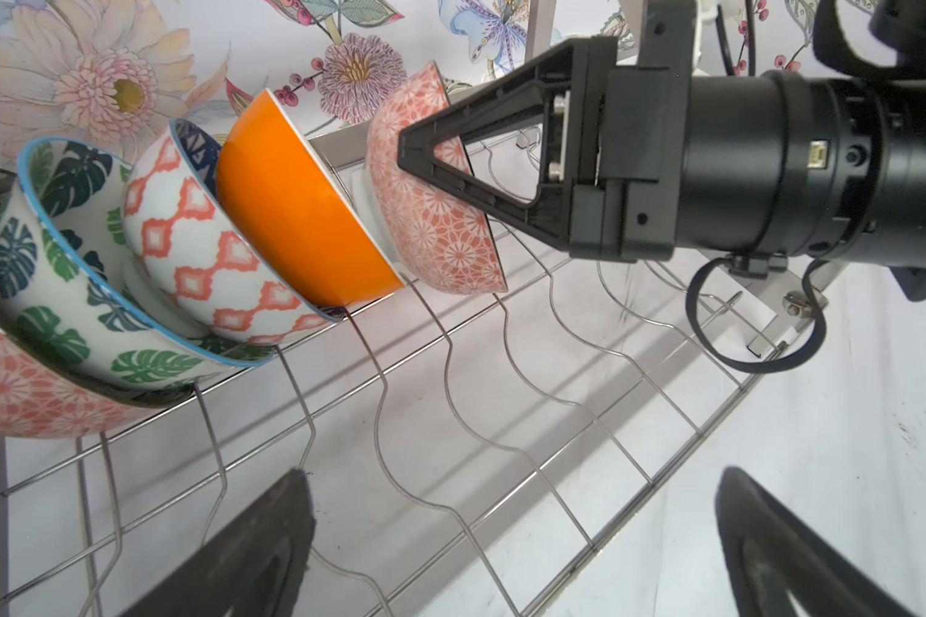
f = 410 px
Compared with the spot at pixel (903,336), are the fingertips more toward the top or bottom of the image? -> bottom
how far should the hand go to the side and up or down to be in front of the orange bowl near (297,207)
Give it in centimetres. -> left: 9.2, up: 2.7
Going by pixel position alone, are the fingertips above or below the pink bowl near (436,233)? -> below
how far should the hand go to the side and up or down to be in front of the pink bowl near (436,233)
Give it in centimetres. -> left: 3.3, up: 1.7
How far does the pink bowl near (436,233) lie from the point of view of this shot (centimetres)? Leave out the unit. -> 17.8
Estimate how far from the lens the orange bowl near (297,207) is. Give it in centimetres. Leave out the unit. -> 17.7
